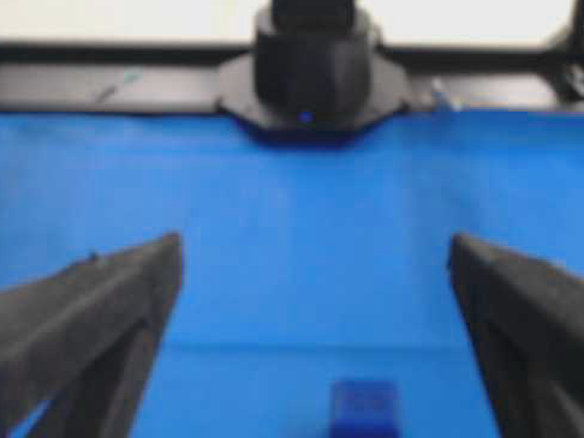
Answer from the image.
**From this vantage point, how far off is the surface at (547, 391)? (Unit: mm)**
Roughly 131 millimeters.

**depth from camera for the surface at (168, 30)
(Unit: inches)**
Around 100.2 inches.

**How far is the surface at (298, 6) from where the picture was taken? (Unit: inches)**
Looks like 29.1 inches.

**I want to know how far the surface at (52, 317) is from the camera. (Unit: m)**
Its depth is about 0.108 meters.

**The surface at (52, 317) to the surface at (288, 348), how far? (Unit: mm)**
Estimated: 430 millimeters.

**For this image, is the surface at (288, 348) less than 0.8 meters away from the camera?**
yes

